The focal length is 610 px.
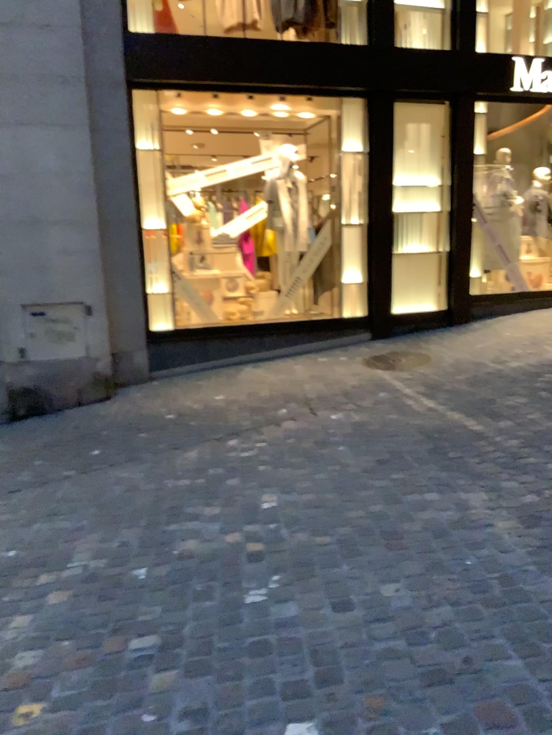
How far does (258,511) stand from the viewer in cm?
313

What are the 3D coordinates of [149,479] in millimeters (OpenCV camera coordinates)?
(-779, 748, 3824)

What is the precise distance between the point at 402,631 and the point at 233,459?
2.12 meters

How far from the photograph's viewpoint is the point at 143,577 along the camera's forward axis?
2607 millimetres

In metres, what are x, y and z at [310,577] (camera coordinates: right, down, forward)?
(0.14, 0.86, 2.43)

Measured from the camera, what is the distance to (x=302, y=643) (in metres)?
2.02

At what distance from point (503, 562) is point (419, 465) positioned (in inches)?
44.6

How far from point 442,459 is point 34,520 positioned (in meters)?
2.32

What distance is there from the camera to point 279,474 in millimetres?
3633

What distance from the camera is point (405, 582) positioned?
2.30m

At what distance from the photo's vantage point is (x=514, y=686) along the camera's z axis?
172 cm

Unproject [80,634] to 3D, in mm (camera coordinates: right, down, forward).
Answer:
(-711, 1008, 2250)

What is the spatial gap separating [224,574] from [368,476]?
115 cm

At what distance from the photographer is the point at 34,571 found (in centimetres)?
281

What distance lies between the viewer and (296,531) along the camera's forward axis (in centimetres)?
285

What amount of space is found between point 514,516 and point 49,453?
3319mm

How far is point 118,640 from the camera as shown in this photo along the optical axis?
2184 millimetres
